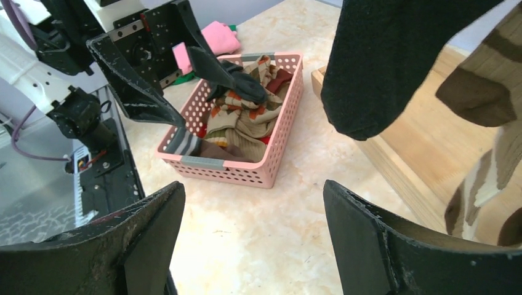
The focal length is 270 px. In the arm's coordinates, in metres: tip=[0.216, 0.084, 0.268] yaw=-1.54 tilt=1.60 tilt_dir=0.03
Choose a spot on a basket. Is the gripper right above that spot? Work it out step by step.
Basket: pixel (252, 174)
Spot straight below the gripper: below the image
Offset right in the image ≈ -0.057 m
Offset up in the image ≈ 0.169 m
Image right, in the arm's axes = (cos(yaw), sin(yaw)) = (cos(-1.54), sin(-1.54)) = (0.031, -1.000)
Image up, in the arm's axes = (-sin(yaw), cos(yaw)) = (1.000, 0.031)
Move = offset right · image right + offset up · image up = -0.057 · (0.031, -1.000) + 0.169 · (1.000, 0.031) = (0.167, 0.062) m
Goal = tip + move = (0.216, 0.084) + (0.167, 0.062) = (0.383, 0.146) m
Distance to move = √(0.167² + 0.062²) = 0.178 m
Lined up (within 0.02 m)? 0.178 ≥ 0.02, so no
